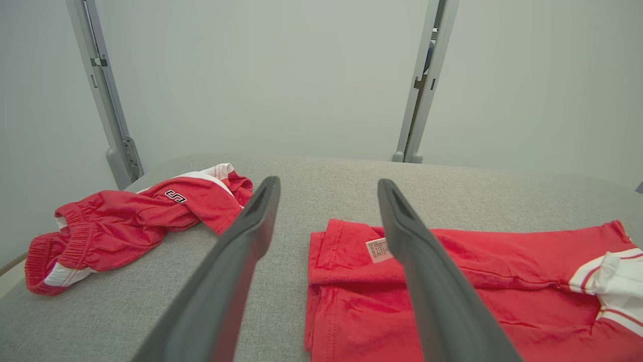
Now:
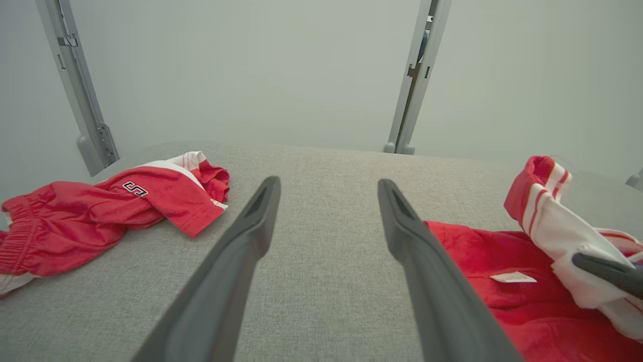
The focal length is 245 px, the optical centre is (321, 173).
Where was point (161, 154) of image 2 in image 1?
[188, 165]
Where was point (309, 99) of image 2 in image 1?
[320, 112]
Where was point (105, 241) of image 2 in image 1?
[150, 241]
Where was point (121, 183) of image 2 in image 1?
[163, 191]
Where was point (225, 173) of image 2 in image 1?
[249, 182]
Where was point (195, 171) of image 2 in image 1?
[225, 180]
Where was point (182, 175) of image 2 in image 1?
[215, 184]
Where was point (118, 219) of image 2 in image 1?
[162, 223]
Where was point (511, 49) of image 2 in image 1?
[514, 60]
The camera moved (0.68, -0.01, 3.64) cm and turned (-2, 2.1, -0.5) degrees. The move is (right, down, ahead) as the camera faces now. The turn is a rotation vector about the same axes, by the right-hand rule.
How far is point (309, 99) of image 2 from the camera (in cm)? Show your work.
Match in image 1: (320, 112)
Lens distortion: small
Corrected for the turn = (320, 112) rotated by (2, -2.1, 0.5) degrees = (312, 103)
Disparity in y = 103 - 99 = 4 px, too small to triangulate
Depth ≈ 78.9 cm
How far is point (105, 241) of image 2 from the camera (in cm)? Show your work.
Match in image 1: (150, 241)
Lens distortion: too large to triangulate
Depth ≈ 22.7 cm
